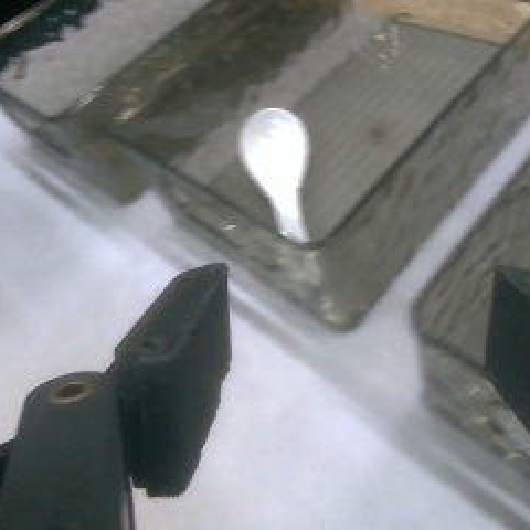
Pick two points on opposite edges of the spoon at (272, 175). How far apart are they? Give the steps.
Actual size ≈ 3.5 cm
Edge pixels: (250, 175), (305, 175)
Apparent size = 305 - 250 = 55 px
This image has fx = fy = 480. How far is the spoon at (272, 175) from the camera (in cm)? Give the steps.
Depth = focal length × actual size / apparent size = 480 × 3.5 / 55 = 30.5 cm
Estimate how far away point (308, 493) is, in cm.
20.7
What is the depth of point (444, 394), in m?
0.185
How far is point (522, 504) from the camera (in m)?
0.188
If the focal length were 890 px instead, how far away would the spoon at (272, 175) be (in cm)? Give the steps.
Depth = focal length × actual size / apparent size = 890 × 3.5 / 55 = 56.6 cm
